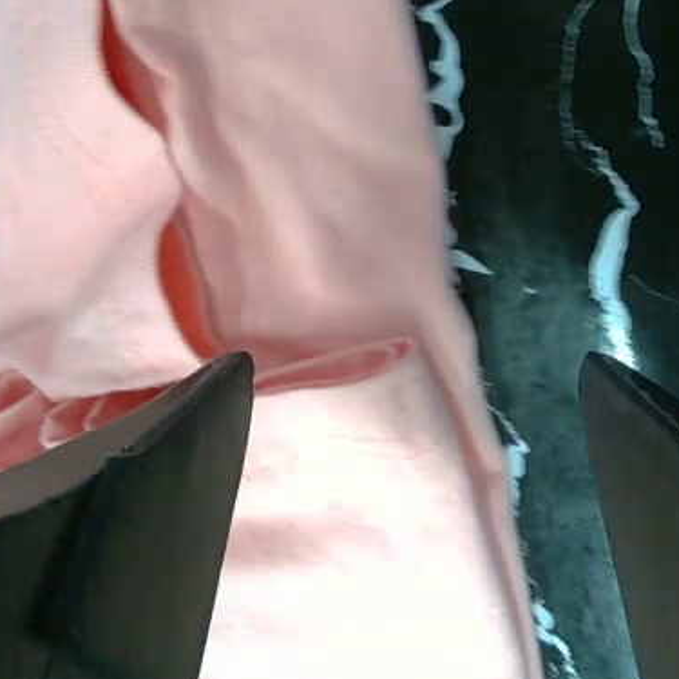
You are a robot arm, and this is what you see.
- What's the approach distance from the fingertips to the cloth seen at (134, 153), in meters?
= 0.047
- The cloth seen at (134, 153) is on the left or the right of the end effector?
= left
